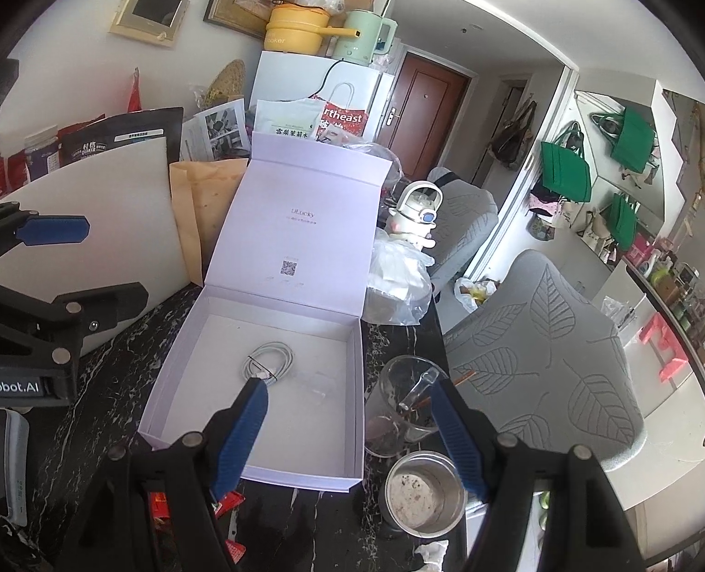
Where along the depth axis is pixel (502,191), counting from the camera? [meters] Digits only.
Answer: 1.877
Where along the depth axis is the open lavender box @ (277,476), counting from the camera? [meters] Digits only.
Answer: 0.214
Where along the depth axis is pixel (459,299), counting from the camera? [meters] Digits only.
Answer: 2.034
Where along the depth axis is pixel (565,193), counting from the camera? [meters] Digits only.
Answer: 1.391
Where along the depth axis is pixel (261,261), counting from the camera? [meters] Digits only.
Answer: 0.377
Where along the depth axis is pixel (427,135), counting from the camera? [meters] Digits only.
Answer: 3.507
